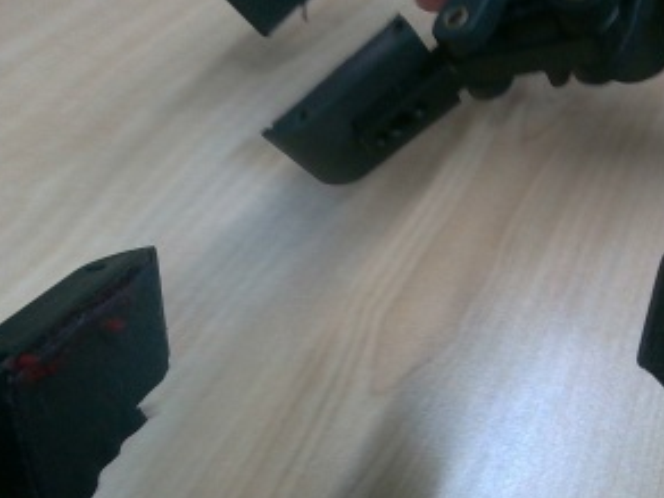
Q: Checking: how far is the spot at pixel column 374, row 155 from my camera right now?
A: 122 mm.
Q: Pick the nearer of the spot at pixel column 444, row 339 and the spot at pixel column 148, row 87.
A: The spot at pixel column 444, row 339.
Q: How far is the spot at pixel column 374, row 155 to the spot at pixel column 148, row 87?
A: 122 mm.
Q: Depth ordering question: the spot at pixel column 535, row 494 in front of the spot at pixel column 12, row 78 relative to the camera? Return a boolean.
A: True
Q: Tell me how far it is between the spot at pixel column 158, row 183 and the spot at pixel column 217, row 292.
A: 48 mm.
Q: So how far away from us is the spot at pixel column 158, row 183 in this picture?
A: 177 mm.
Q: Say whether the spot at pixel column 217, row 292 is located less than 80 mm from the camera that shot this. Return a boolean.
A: False
